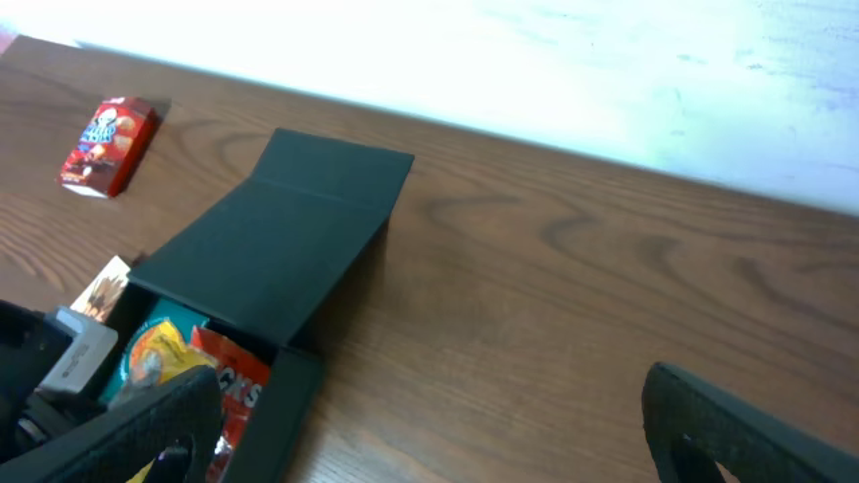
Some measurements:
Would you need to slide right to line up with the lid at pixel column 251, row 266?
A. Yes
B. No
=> B. No
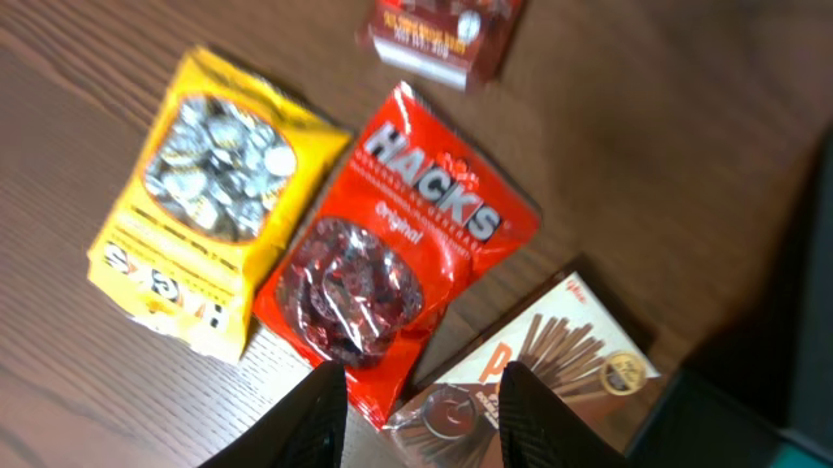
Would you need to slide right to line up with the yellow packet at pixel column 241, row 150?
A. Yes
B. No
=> B. No
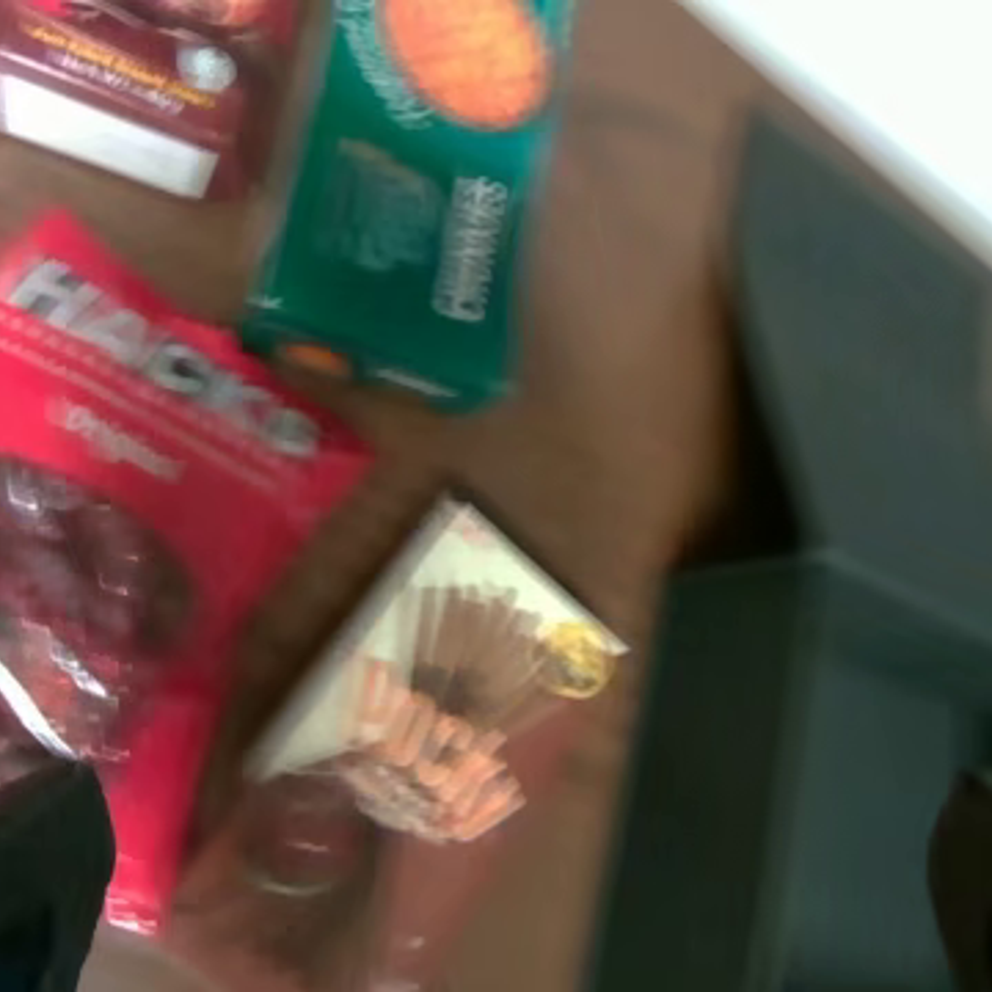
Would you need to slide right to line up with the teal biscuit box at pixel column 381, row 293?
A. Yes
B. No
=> B. No
